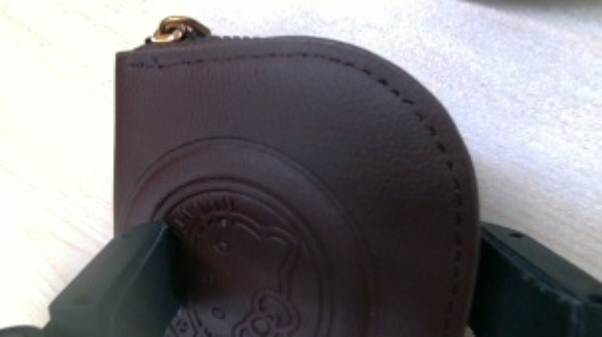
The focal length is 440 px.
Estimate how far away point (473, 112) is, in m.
0.103
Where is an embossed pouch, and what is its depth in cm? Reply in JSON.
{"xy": [294, 154], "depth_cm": 7.2}
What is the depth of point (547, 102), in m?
0.098
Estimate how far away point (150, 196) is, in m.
0.090
